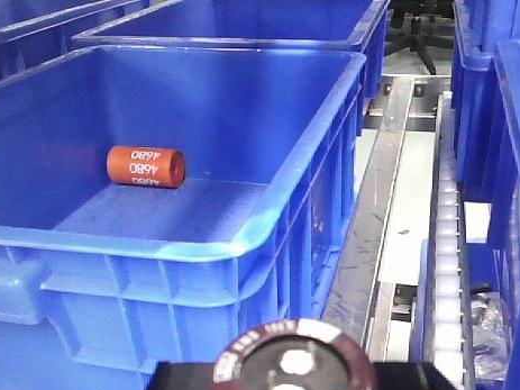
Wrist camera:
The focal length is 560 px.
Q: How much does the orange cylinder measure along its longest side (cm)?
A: 9.3
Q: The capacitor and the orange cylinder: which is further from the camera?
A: orange cylinder
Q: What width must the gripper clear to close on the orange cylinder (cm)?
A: 4.6
